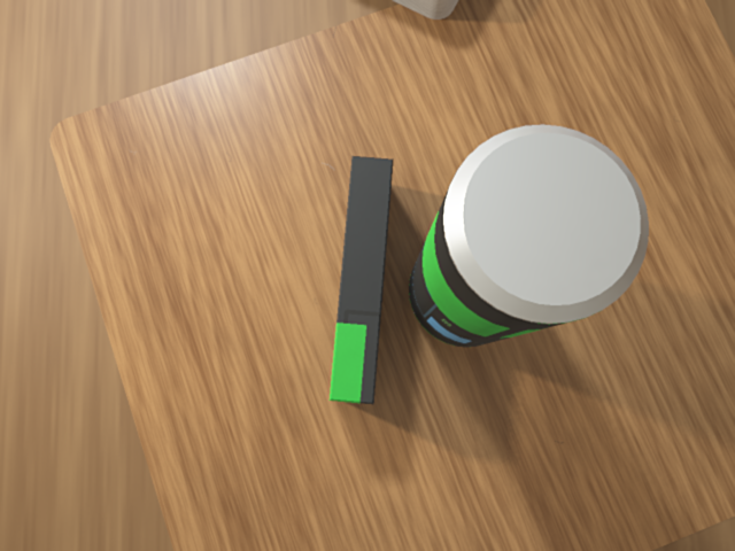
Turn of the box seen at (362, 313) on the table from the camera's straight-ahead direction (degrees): 4°
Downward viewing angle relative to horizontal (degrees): 80°
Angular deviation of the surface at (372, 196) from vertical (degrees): 90°
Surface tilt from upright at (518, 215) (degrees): 90°
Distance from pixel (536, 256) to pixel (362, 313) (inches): 4 inches
